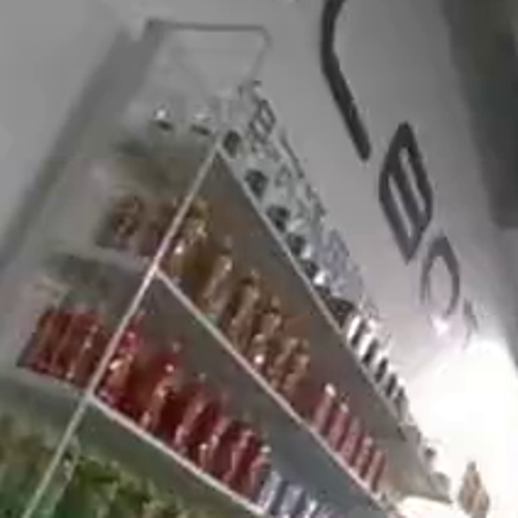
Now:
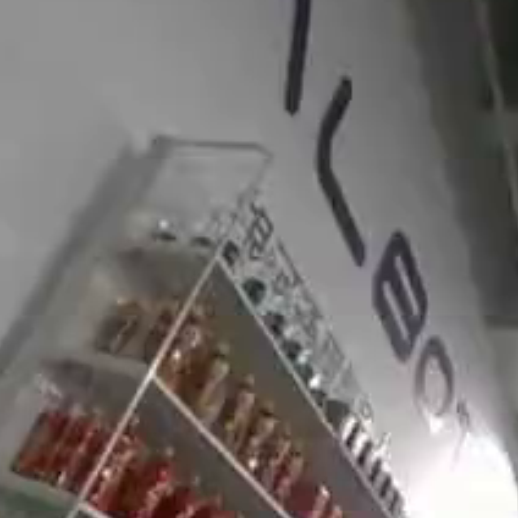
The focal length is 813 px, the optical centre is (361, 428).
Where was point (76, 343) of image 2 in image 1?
[78, 238]
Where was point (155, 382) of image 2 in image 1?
[158, 277]
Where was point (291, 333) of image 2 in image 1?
[295, 227]
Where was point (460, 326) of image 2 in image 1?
[467, 224]
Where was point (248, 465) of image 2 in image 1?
[253, 361]
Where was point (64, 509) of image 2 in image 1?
[73, 403]
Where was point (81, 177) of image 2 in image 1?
[76, 62]
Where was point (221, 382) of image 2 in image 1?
[224, 277]
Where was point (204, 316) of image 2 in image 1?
[206, 210]
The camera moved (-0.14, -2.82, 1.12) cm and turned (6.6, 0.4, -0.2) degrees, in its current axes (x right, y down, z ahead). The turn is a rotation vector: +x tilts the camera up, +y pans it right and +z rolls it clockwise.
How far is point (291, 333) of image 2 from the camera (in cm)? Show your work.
Same point in image 1: (295, 227)
Lens distortion: small
Corrected for the turn = (295, 227) rotated by (-6.6, -0.4, 0.2) degrees = (291, 324)
Disparity in y = 324 - 333 = -9 px, too small to triangulate
Estimated depth: about 224.8 cm
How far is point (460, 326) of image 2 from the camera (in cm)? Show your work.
Same point in image 1: (467, 224)
Lens distortion: small
Corrected for the turn = (467, 224) rotated by (-6.6, -0.4, 0.2) degrees = (460, 322)
Disparity in y = 322 - 326 = -4 px, too small to triangulate
Estimated depth: about 447.7 cm
